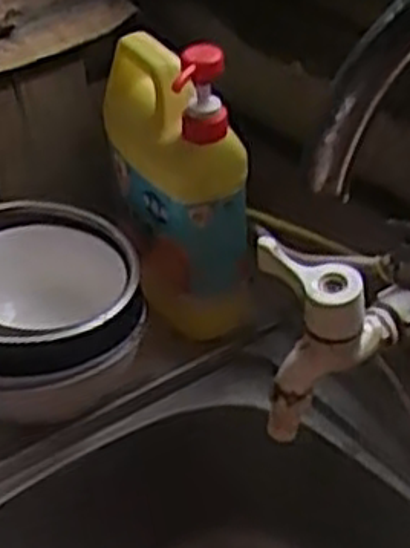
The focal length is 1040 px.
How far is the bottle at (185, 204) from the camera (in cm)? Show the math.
Edge pixels: (141, 30), (214, 338)
True size: about 25.7 cm
Size in pixels = sqrt((214 - 141)^2 + (338 - 30)^2) = 317 px
Depth = focal length * true size / size in pixels = 1040 * 25.7 / 317 = 84.3 cm
